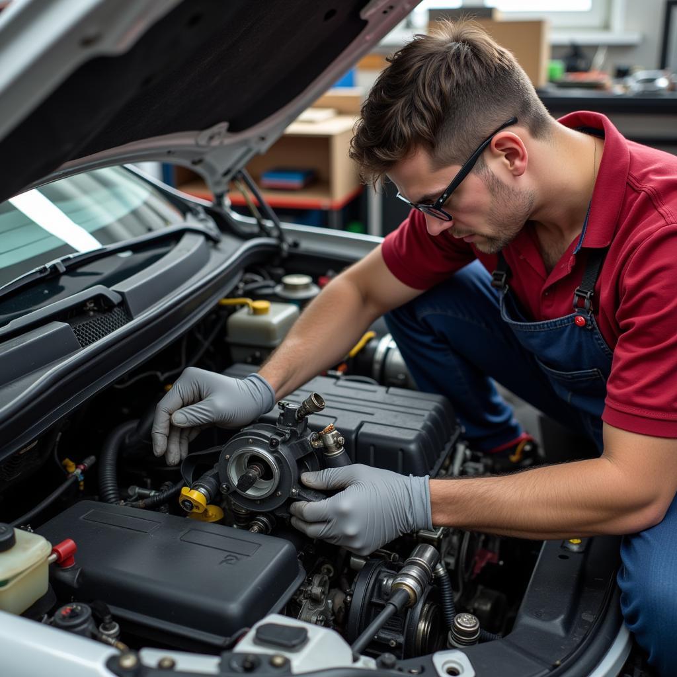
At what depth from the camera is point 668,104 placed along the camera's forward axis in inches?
137

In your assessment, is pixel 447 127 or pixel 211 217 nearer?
pixel 447 127

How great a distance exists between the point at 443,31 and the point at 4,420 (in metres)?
0.99

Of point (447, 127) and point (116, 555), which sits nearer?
point (116, 555)

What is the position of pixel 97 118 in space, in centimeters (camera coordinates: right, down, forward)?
(-28, -25, 84)

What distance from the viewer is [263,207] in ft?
6.69

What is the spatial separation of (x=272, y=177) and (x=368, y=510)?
277 cm

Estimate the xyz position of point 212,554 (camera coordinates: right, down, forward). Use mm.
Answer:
(-176, 302, 1022)

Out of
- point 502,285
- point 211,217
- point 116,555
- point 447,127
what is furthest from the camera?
point 211,217

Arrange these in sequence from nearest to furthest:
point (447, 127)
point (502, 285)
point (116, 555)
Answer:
1. point (116, 555)
2. point (447, 127)
3. point (502, 285)

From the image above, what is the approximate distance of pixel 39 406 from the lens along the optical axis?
1.06m

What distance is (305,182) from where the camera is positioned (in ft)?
12.2

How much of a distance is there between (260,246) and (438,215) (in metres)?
0.74

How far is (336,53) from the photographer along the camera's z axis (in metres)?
1.45

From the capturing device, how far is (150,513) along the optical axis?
1133 millimetres

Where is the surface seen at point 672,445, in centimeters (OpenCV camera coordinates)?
(50, 16, 109)

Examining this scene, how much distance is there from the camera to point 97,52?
2.42ft

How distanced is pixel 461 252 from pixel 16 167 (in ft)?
3.26

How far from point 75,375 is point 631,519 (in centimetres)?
88

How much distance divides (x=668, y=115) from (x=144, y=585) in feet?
11.4

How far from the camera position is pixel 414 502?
3.75 feet

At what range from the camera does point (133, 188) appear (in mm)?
1776
